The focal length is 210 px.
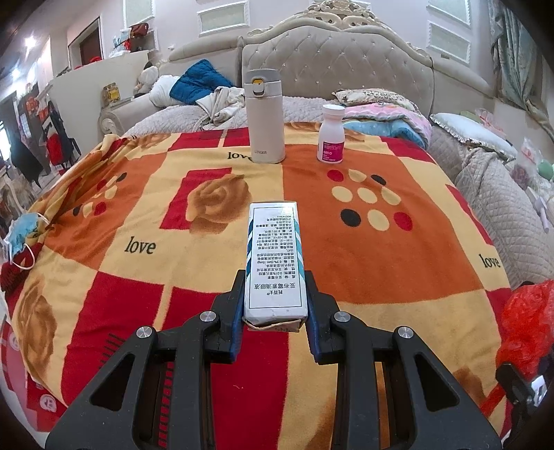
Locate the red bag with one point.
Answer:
[528, 329]

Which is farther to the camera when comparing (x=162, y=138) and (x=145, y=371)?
(x=162, y=138)

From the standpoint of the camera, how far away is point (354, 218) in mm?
270

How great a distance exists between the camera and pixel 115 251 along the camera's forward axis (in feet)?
0.806

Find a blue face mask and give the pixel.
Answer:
(21, 237)

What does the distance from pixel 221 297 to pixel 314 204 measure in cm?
22.5

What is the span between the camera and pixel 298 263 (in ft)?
0.340

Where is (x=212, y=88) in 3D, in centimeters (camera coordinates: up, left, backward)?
(105.8, 47.6, -134.2)

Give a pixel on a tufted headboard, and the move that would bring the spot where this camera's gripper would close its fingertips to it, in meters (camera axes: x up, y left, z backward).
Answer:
(339, 66), offset (1.128, -0.449, -0.972)

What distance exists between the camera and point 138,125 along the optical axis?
1147 millimetres

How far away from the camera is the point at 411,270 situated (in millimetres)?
204

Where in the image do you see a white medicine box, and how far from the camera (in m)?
(274, 256), 0.106 m

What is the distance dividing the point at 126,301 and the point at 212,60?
1.867 meters

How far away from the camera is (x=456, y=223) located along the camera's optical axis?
24.8cm

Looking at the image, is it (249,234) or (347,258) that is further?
(347,258)

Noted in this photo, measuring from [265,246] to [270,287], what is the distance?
0.023m

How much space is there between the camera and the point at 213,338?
72 millimetres

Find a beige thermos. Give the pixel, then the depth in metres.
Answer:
(264, 116), 0.321 metres

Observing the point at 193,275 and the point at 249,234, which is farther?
the point at 193,275

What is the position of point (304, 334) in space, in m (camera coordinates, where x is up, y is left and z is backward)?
(-0.095, -0.026, -0.169)

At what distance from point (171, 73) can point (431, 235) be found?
7.093ft

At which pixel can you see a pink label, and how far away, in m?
[332, 152], 0.361 m

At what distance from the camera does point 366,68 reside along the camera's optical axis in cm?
106.0
